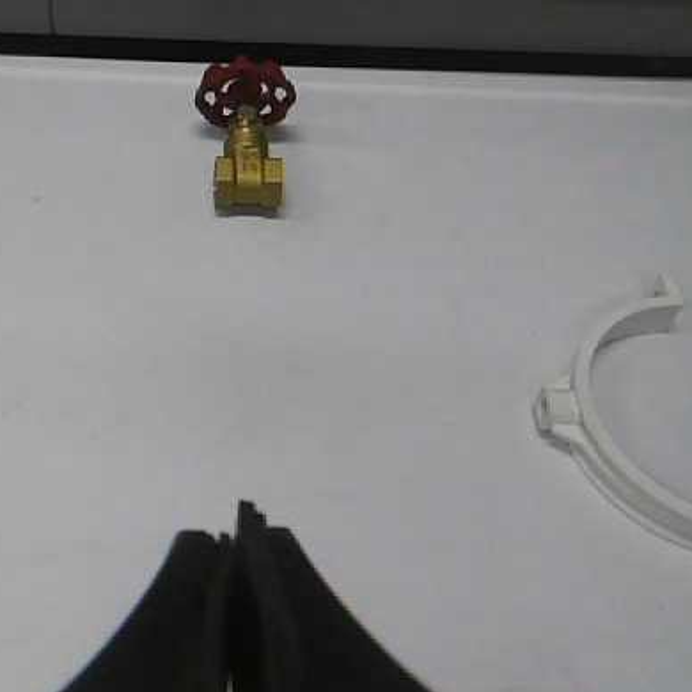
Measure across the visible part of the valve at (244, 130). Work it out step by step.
Real span ≈ 7.5 cm
Edges: (242, 205), (247, 56)
Span in the image = √((247 − 242)² + (205 − 56)²) = 149 px
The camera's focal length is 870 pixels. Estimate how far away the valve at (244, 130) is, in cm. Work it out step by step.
Depth = focal length × real span / span in the image = 870 × 7.5 / 149 = 43.8 cm
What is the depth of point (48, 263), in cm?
41.9
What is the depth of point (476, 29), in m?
0.521
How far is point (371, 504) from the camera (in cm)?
35.5
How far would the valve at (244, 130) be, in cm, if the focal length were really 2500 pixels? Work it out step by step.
Depth = focal length × real span / span in the image = 2500 × 7.5 / 149 = 125.8 cm
